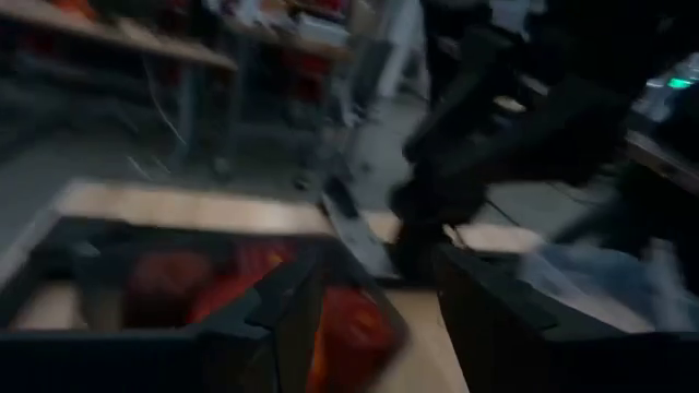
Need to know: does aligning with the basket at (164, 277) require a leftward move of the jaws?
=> Yes.
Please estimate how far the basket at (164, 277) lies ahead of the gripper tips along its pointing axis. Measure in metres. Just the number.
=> 0.088
